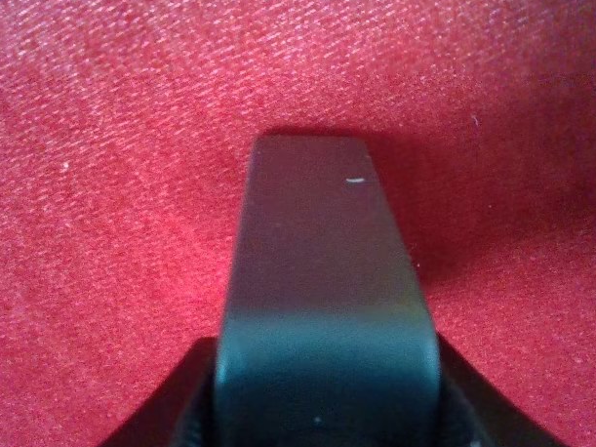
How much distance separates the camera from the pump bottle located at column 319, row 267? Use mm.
Approximately 105 mm.
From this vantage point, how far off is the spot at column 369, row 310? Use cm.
Around 9 cm.
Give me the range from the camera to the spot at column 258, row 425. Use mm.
The camera is 91 mm from the spot at column 258, row 425.
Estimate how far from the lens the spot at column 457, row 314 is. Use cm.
Estimated at 21 cm.
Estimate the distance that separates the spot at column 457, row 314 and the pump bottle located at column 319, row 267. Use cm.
The distance is about 12 cm.
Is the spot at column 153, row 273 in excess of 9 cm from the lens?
yes
